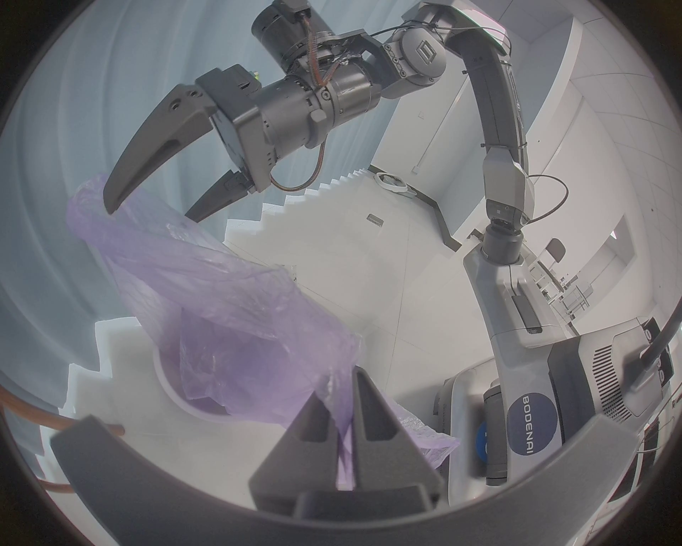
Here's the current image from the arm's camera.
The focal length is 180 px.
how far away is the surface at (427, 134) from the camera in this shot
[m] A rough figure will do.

about 1.70 m

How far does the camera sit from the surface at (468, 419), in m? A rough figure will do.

about 0.27 m

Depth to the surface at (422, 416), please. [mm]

about 450 mm

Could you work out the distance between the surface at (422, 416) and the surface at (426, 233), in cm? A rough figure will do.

about 133 cm

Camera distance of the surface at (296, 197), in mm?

about 1031 mm

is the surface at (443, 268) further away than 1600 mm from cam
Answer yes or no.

no

